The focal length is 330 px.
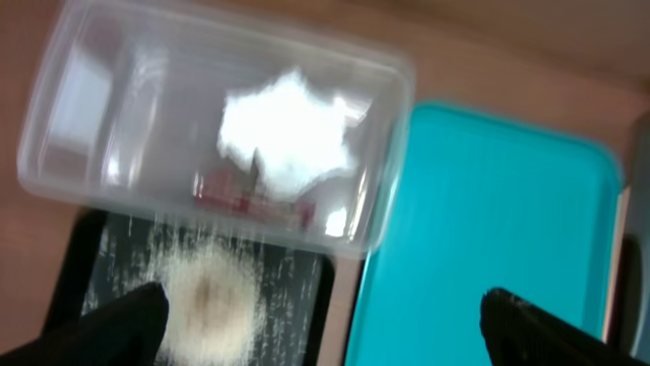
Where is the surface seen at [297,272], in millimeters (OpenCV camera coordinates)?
(-33, 102, 381)

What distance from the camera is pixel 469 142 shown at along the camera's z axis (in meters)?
0.419

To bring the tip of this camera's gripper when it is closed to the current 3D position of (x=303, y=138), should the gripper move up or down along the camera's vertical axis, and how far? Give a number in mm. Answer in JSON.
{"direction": "up", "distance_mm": 84}

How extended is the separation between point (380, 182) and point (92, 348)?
34.8 centimetres

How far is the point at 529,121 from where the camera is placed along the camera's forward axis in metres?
0.433

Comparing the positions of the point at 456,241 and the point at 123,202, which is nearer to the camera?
the point at 123,202

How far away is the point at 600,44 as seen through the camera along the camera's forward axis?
0.404 metres

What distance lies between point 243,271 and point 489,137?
34.6 centimetres

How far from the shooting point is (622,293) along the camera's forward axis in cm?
41.9

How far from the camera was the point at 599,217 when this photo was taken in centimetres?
42.4

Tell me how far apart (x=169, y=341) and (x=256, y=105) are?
27.4 cm

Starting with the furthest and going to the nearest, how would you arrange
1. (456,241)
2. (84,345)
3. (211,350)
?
(456,241) > (211,350) > (84,345)

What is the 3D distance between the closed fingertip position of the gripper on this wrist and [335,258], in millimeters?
299

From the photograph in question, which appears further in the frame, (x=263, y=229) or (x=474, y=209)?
(x=474, y=209)

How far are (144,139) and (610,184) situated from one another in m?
0.580

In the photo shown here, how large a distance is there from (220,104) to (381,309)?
0.306 meters

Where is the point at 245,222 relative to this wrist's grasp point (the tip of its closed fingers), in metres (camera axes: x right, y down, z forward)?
(-0.084, 0.006, 0.252)

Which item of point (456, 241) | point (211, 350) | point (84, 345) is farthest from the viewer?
point (456, 241)

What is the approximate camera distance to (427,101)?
1.356 feet

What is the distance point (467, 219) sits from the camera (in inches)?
16.11

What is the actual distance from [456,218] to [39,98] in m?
0.439

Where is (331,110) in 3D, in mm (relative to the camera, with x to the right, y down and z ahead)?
(6, -85, 382)

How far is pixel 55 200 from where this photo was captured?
362 mm

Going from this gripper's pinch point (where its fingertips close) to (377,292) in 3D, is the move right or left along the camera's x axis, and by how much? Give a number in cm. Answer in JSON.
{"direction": "right", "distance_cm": 6.1}

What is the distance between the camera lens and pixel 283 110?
360 mm

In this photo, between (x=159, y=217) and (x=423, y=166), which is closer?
(x=159, y=217)

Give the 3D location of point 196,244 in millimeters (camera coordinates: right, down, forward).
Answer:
(-146, 68, 372)
